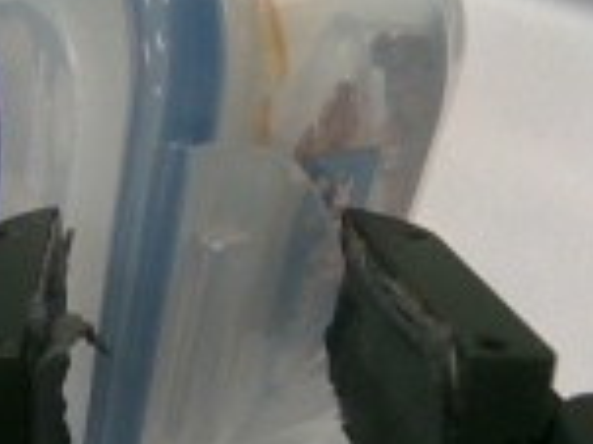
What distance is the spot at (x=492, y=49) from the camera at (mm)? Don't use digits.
two hundred thirty-nine millimetres

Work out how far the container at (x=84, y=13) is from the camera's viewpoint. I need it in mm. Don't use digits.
ninety-six millimetres

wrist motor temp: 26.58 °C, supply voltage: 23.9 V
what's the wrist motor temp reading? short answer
26.58 °C

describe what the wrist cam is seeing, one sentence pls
A blurry close-up of clear plastic containers with blue edging on a white surface, with two dark, worn gripper fingers in the foreground.

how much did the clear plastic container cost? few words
Can't tell from a photo.

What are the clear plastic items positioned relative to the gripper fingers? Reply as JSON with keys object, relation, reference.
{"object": "clear plastic items", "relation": "behind and between", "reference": "gripper fingers"}

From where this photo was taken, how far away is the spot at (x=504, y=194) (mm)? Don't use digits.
two hundred thirteen millimetres

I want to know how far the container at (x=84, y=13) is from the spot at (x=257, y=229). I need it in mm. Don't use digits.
thirty-two millimetres

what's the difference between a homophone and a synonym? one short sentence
Homophones sound the same but differ in meaning, while synonyms are different words with similar meanings.

